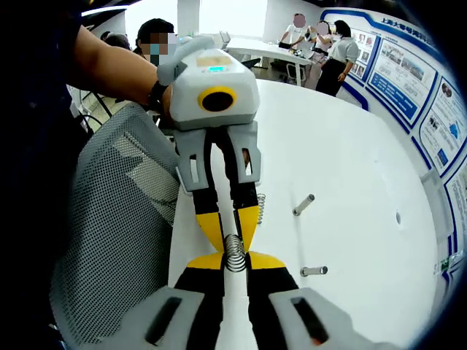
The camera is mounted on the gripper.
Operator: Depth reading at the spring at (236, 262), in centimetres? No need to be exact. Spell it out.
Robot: eleven centimetres
